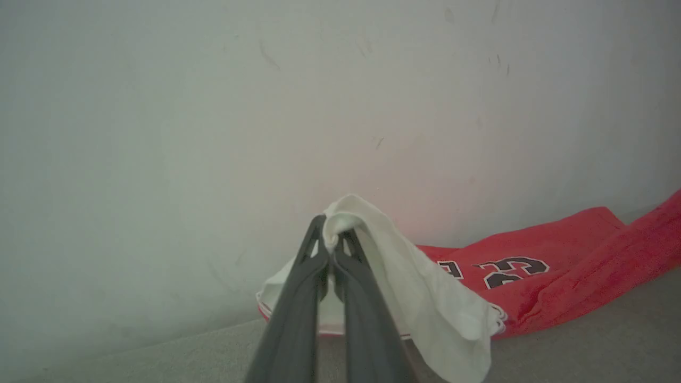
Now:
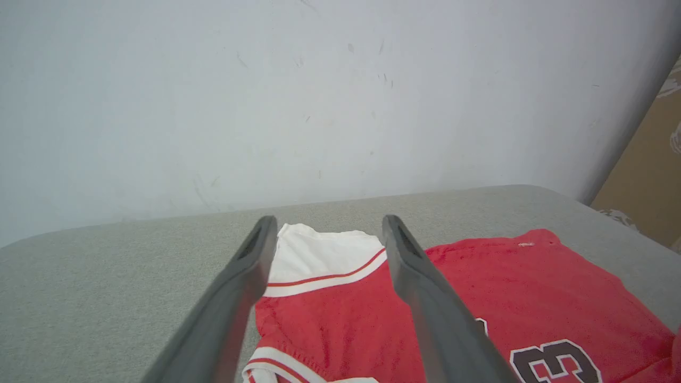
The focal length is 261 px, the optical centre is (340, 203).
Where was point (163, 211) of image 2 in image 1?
[168, 310]
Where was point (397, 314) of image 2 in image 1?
out of view
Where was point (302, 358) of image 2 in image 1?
out of view
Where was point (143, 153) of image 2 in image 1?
[124, 233]
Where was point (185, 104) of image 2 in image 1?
[179, 146]
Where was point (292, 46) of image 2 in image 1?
[352, 22]
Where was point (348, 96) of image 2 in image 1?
[441, 98]
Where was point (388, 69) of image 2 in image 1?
[503, 47]
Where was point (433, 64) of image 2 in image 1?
[566, 34]
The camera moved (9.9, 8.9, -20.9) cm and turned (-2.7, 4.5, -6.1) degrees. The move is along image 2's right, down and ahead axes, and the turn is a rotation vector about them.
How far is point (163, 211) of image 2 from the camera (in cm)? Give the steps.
Same point in image 1: (168, 310)
Lens distortion: small
Corrected for the turn = (168, 310) rotated by (2.7, -4.5, 6.1) degrees = (130, 281)
Shift in y = 281 - 211 = 70 px
Pixels from centre = 281 - 203 = 78 px
Depth = (focal length · move down - pixels from centre · move ahead) / shift = (261 · 8.9 - 78 · (-20.9)) / 70 = (2322.9 - (-1630.2)) / 70 = 3953.1 / 70 = 56.5 cm
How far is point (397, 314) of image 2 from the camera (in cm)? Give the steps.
Same point in image 1: out of view, so can't triangulate
Depth ≈ 26.0 cm
